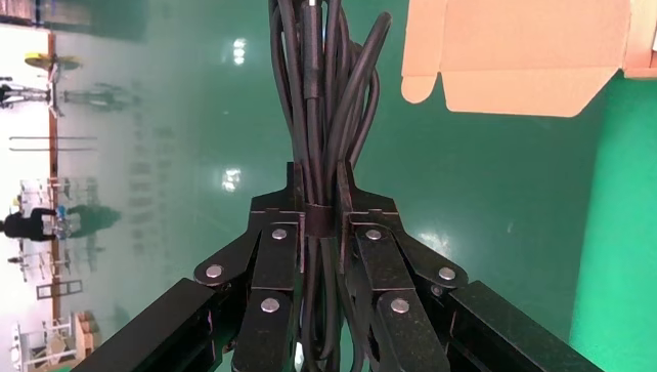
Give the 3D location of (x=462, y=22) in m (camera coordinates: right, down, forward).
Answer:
(0.150, -0.186, 0.508)

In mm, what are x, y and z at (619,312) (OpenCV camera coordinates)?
(271, 117, 439)

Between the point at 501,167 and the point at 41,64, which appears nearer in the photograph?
the point at 501,167

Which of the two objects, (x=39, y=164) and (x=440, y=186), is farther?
(x=39, y=164)

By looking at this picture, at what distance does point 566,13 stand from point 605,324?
298 millimetres

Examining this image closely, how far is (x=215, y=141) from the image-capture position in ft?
3.387

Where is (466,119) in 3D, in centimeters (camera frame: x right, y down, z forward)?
(16.2, -7.9, 53.8)

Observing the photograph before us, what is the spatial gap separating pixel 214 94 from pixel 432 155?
0.622 meters

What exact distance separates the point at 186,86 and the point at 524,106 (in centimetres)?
90.3

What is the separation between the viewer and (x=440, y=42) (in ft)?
1.742

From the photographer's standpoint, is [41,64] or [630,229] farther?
[41,64]

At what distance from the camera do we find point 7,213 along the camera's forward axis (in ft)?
15.282

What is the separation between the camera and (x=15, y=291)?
483.0 centimetres

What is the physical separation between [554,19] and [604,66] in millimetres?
65

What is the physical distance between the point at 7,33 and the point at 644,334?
5693 millimetres

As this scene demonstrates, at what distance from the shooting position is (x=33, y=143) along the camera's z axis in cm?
471.1

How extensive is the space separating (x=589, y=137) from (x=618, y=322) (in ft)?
0.576

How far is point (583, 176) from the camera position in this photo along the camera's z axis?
451 millimetres

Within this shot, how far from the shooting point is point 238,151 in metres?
0.949

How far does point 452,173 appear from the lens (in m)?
0.558

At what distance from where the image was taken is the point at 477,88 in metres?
0.498
